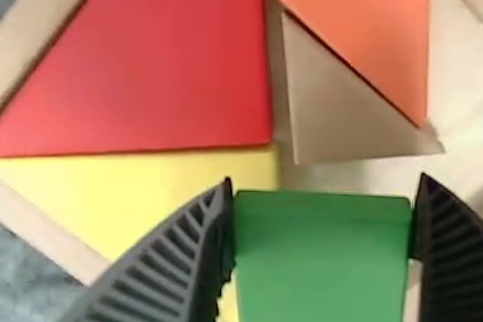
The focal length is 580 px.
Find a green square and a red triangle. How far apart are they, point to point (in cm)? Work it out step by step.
Green square: pixel (319, 255), depth ≈ 11.1 cm
Red triangle: pixel (155, 66), depth ≈ 11.3 cm
Offset in the image plane ≈ 4.8 cm
Depth offset = 11.3 - 11.1 = 0.2 cm
Straight-line distance = sqrt(offset in the image plane^2 + depth offset^2) = sqrt(4.8^2 + 0.2^2) = 4.8 cm
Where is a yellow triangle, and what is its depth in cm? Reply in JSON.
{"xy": [108, 197], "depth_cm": 12.6}
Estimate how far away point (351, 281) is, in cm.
11.3
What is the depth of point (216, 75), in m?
0.114
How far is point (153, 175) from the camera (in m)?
0.124
